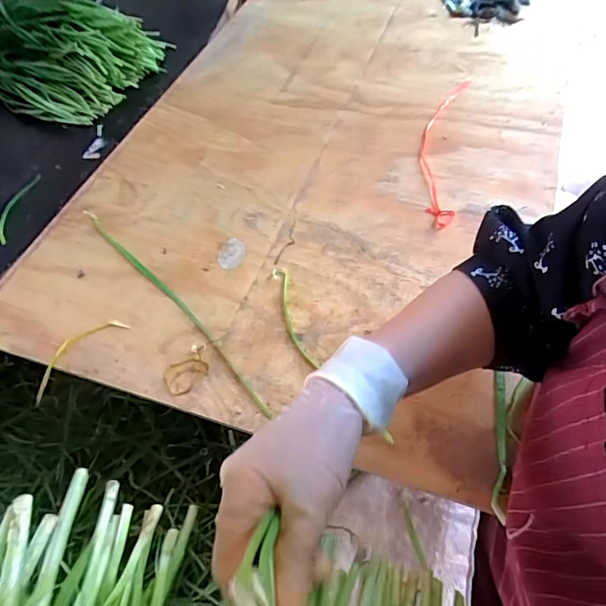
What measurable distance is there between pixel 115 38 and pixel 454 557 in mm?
862

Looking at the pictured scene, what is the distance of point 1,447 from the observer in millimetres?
856

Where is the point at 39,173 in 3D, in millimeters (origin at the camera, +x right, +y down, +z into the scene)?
(-393, -193, 688)

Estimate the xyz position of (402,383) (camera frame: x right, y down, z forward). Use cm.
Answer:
(6.0, 4.8, 25.0)

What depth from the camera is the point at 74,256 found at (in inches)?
21.83

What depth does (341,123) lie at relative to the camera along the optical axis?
633 millimetres

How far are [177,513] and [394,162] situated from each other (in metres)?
0.671

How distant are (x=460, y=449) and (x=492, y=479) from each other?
0.112ft

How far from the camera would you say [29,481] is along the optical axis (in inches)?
33.26

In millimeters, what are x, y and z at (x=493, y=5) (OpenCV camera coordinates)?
(350, -542, 764)

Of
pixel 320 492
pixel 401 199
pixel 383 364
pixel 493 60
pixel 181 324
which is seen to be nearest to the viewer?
pixel 320 492

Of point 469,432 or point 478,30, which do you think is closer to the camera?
point 469,432

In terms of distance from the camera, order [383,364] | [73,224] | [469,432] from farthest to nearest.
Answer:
[73,224] > [469,432] > [383,364]

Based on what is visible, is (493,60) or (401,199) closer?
(401,199)

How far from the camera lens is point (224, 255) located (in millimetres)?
521

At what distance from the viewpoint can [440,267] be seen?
470mm

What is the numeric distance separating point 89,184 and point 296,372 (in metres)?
0.420

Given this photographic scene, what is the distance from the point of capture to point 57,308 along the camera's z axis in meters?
0.520

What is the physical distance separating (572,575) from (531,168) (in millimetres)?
484

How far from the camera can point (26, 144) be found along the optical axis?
2.431 feet

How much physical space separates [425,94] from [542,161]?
216mm

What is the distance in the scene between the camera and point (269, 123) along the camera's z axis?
2.134 ft

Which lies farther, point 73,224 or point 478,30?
point 478,30
